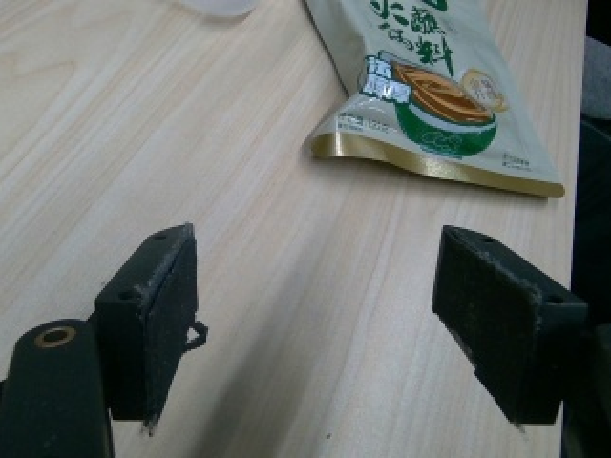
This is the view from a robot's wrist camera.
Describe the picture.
An open two-fingered gripper is over a light wood-grain surface, with a food packet bearing Chinese writing and a picture of a bowl of brown sauce lying beyond it.

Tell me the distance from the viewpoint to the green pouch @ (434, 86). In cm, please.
19 cm

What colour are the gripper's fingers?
The gripper's fingers are black.

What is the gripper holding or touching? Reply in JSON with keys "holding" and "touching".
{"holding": null, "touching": null}

